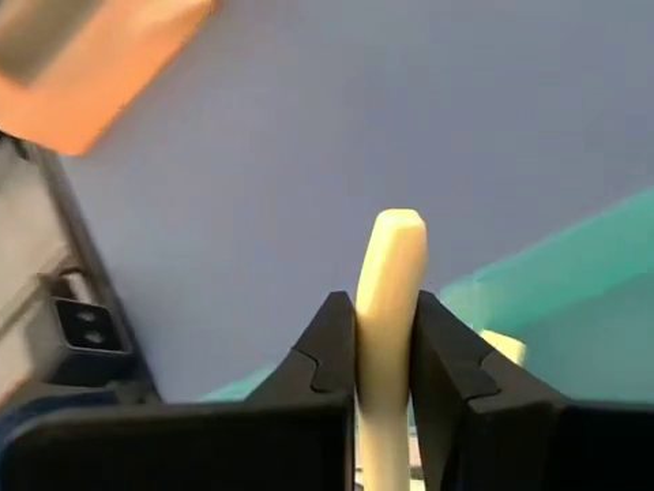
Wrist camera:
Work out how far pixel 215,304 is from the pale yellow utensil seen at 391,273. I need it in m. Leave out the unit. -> 0.211
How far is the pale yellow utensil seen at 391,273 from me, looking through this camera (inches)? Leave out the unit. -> 3.3
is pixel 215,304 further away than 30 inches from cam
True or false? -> false
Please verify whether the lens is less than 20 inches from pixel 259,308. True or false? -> true
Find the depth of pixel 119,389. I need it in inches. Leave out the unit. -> 10.7
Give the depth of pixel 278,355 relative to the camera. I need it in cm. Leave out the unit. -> 24.4
